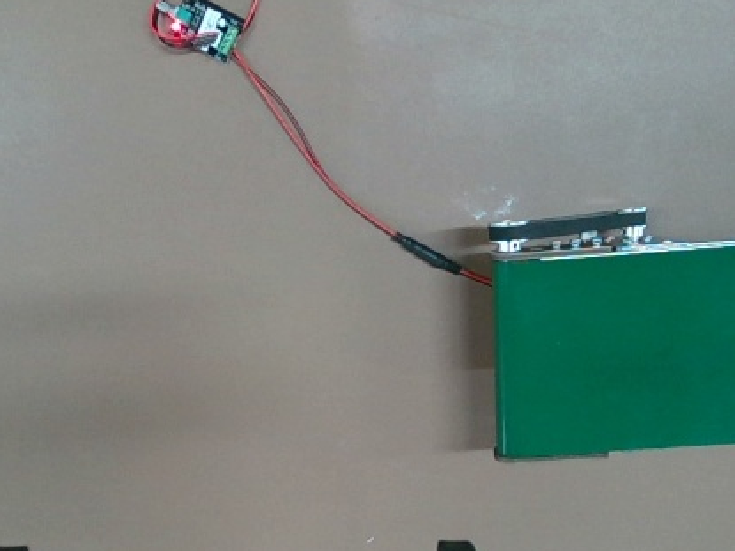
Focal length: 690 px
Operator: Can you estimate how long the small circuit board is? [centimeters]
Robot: approximately 5.0 cm
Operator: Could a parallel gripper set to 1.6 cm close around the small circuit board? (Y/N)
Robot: N
